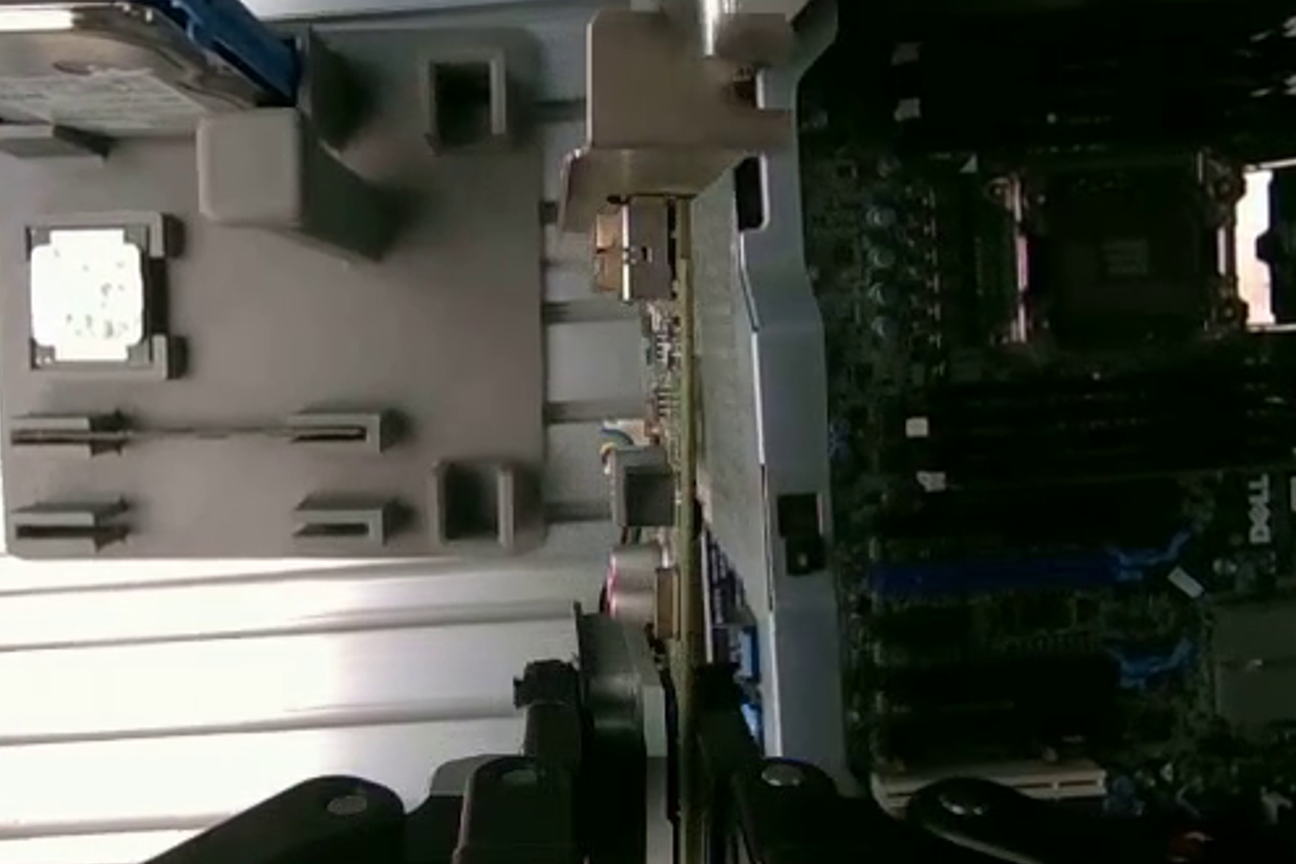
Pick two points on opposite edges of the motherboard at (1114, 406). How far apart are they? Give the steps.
Actual size ≈ 30.4 cm
Edge pixels: (1104, 10), (1126, 811)
Size in the image = √((1126 − 1104)² + (811 − 10)²) = 801 px
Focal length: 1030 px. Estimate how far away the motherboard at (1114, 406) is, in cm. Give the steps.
Distance from the camera = focal length × actual size / size in the image = 1030 × 30.4 / 801 = 39.1 cm
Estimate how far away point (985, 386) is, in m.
0.389
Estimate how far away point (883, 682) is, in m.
0.398
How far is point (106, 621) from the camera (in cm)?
42.3
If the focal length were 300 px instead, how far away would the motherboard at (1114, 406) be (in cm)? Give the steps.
Distance from the camera = focal length × actual size / size in the image = 300 × 30.4 / 801 = 11.4 cm
